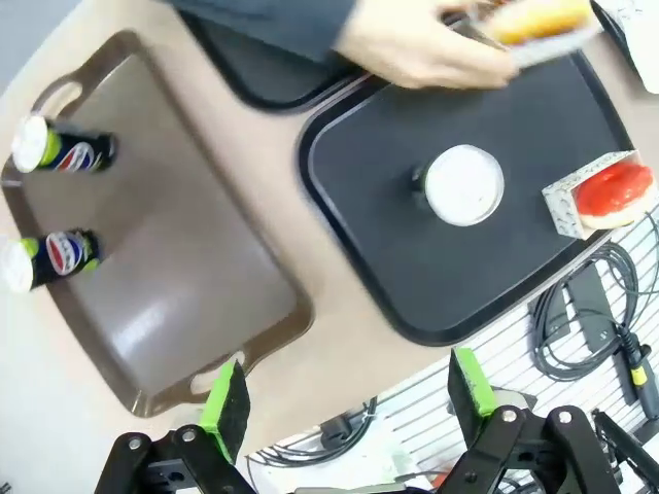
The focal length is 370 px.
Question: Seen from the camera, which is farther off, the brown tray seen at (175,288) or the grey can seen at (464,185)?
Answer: brown tray

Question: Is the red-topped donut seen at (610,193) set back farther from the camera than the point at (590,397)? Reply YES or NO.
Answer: NO

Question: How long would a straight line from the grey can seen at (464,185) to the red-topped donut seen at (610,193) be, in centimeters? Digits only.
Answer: 16.4

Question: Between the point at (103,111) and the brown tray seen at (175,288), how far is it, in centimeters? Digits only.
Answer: 22.3

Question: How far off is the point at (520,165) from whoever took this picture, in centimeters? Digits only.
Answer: 33.4

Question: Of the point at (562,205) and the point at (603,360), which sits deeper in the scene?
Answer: point at (603,360)

